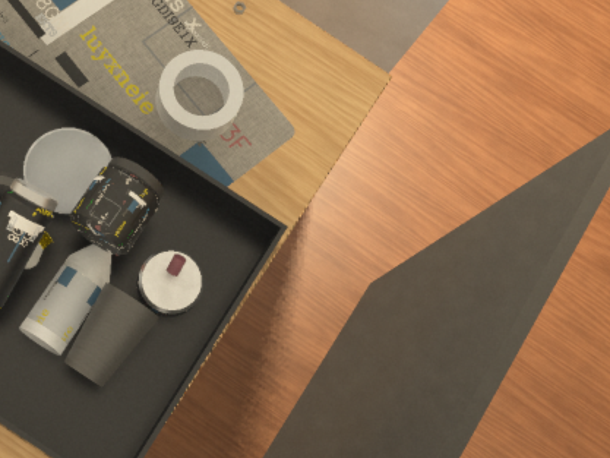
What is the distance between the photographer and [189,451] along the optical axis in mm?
2186

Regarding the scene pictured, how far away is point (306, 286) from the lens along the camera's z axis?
7.642 ft

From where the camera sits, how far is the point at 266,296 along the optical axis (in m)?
2.303

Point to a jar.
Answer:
(6, 245)

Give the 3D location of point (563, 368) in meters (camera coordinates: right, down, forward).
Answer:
(0.566, 0.305, 2.423)

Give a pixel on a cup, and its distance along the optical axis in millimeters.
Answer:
(108,334), 1273 millimeters

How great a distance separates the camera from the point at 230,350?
2256 millimetres

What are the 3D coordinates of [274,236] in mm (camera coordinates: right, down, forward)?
(-40, 10, 1397)

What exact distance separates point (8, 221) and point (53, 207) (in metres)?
0.058

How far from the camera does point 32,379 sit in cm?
131.5

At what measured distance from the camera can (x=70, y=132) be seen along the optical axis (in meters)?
1.375

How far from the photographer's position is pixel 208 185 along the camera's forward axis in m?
1.371

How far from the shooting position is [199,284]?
4.459ft
